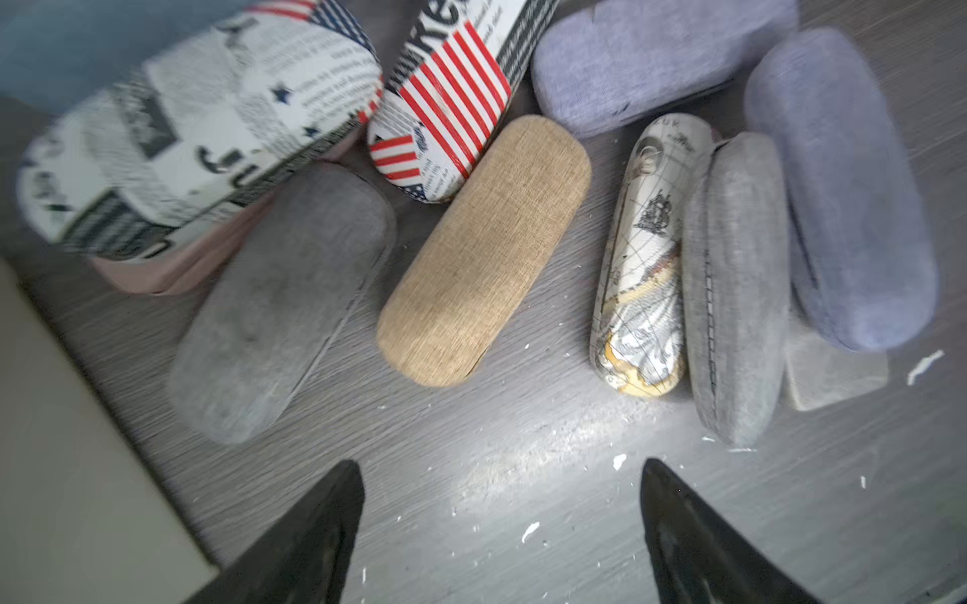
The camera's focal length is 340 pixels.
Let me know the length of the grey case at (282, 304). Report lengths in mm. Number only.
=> 148
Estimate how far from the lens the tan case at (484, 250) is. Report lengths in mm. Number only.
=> 177
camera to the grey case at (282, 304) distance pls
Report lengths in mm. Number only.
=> 164
